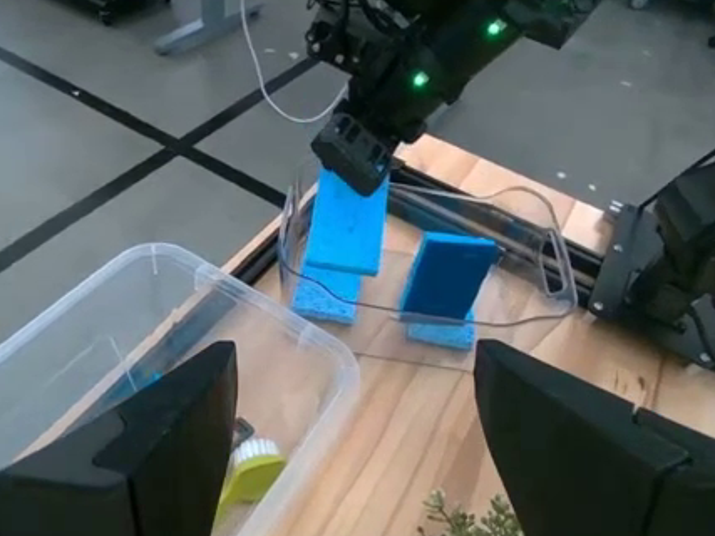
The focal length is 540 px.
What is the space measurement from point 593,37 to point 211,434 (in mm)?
3757

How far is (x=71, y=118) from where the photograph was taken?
6.607 ft

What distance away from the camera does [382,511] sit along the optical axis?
0.421m

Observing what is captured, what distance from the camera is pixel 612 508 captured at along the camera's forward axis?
0.069 metres

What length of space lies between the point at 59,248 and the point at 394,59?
152.5cm

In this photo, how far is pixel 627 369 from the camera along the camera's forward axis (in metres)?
0.562

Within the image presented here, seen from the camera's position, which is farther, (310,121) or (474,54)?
(310,121)

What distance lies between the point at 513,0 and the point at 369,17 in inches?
3.54

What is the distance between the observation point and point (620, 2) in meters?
3.768

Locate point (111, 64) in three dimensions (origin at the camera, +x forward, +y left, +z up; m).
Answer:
(2.321, 1.095, 0.904)

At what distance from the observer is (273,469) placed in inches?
15.58

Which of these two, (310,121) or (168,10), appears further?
(168,10)

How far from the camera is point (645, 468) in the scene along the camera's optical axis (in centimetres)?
6.3

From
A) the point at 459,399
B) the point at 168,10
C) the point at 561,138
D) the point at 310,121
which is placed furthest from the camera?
the point at 168,10

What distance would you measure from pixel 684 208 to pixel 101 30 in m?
2.742

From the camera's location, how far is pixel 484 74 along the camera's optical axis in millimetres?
2789

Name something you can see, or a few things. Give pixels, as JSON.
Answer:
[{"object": "blue sponge", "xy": [349, 228]}]

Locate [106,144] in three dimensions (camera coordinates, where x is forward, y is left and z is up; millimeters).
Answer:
(1940, 934, 458)
